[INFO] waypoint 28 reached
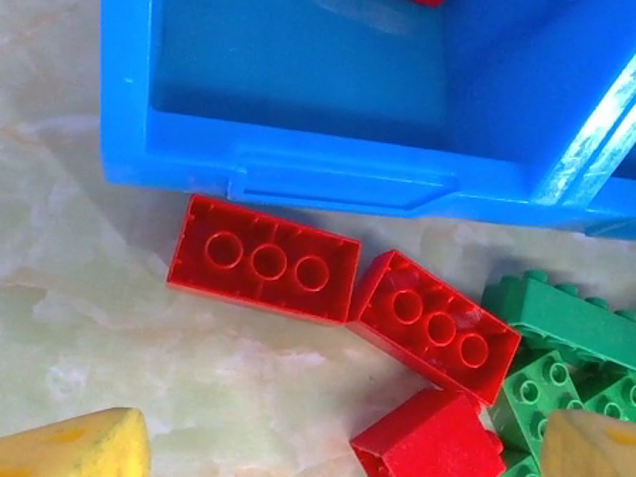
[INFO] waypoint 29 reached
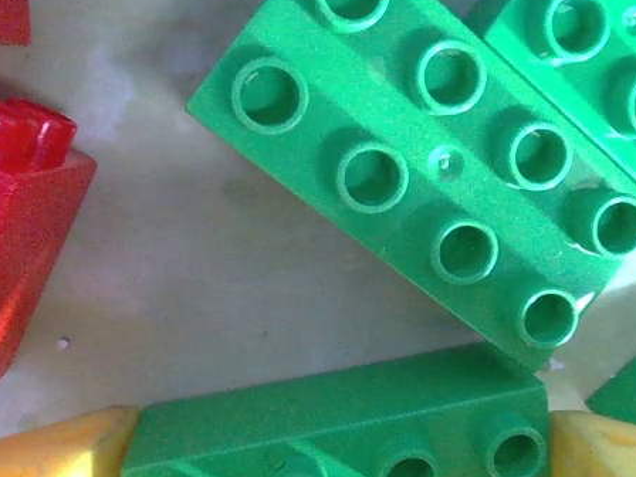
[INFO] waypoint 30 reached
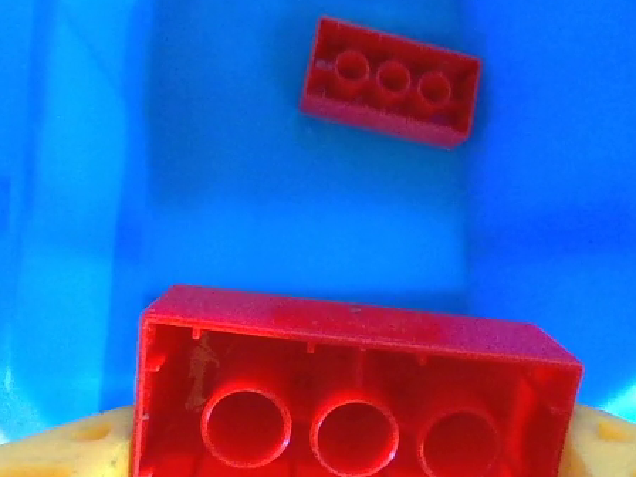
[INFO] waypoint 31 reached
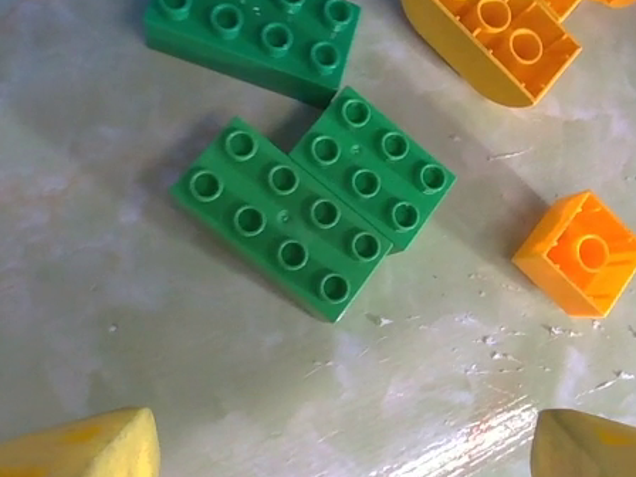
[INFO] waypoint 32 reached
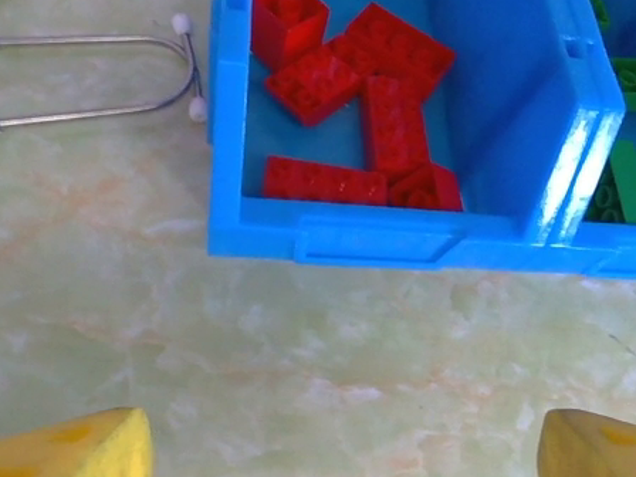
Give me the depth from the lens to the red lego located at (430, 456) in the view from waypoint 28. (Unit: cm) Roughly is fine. 19
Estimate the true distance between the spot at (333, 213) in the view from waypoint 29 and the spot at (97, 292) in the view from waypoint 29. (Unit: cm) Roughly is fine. 4
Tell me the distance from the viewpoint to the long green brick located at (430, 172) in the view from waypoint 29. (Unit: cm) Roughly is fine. 7
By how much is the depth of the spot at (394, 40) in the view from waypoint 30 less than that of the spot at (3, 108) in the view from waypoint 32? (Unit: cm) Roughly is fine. 9
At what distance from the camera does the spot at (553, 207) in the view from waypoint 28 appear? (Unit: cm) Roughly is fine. 20
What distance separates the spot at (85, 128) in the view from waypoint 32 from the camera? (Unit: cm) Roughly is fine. 30
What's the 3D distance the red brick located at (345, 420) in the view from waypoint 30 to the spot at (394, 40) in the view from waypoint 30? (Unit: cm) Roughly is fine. 16
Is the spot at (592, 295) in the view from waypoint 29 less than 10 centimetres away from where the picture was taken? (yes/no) Yes
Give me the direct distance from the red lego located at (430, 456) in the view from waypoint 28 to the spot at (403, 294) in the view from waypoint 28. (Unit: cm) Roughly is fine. 6
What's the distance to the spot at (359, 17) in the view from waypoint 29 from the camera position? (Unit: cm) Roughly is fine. 7
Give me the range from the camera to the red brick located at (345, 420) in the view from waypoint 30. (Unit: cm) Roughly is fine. 8
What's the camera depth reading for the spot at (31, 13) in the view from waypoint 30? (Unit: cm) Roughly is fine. 11
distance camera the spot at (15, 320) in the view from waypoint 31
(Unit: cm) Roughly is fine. 17
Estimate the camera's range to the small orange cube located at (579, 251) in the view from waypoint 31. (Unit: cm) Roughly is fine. 19
